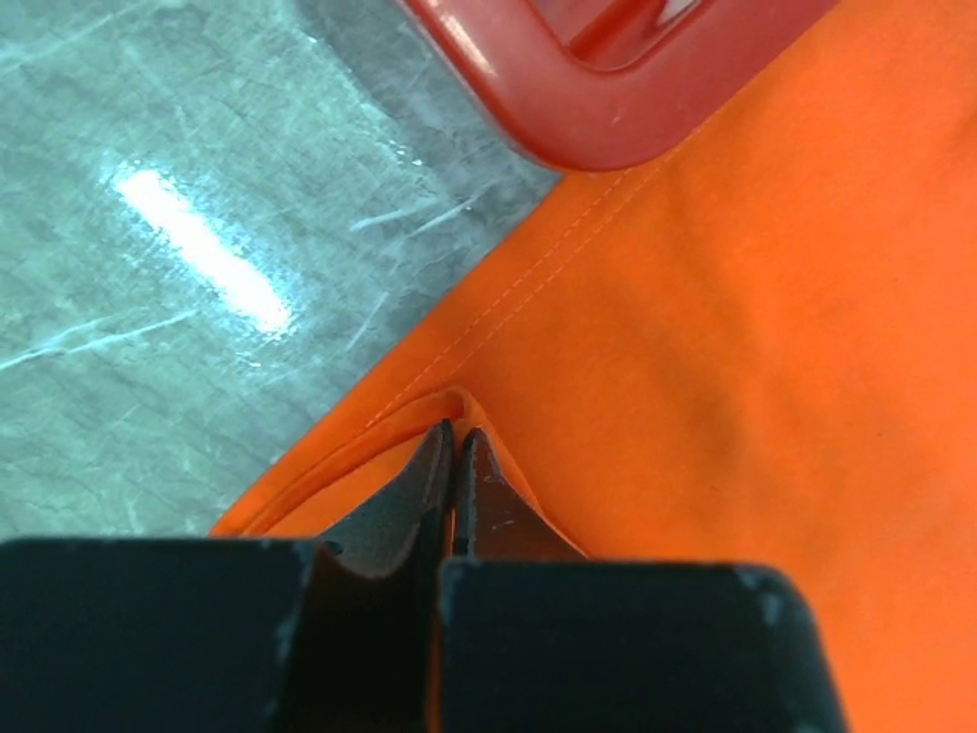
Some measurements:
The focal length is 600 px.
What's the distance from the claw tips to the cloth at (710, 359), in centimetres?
Approximately 8.6 centimeters.

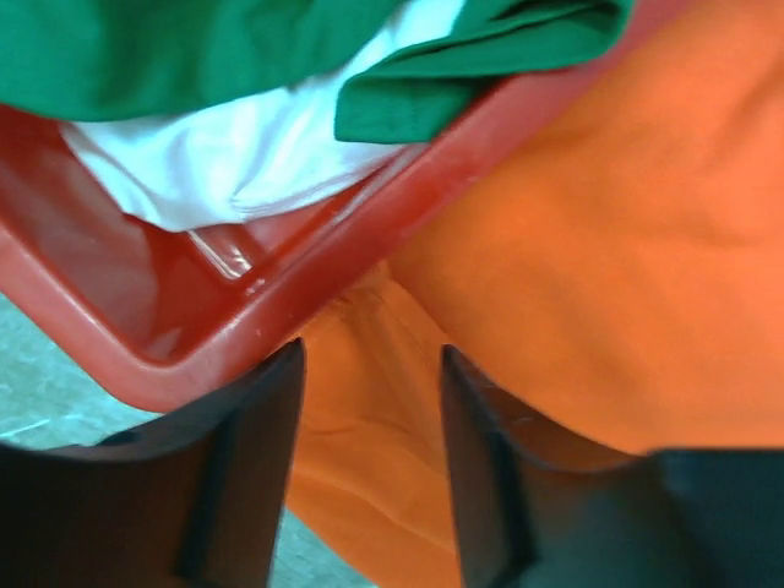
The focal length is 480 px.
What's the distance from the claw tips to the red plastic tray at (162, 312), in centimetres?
Approximately 6.2 centimeters.

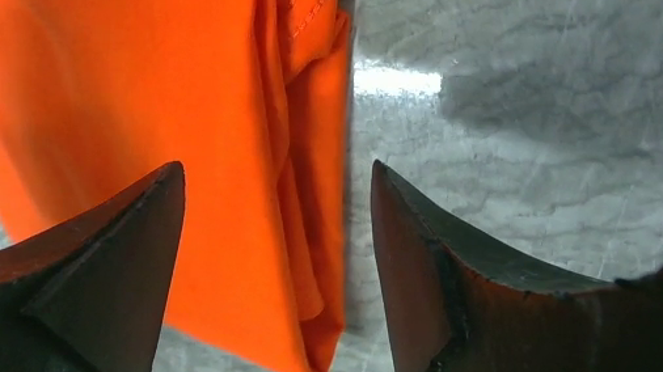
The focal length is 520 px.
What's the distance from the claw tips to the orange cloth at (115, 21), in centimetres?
Approximately 8.9 centimeters.

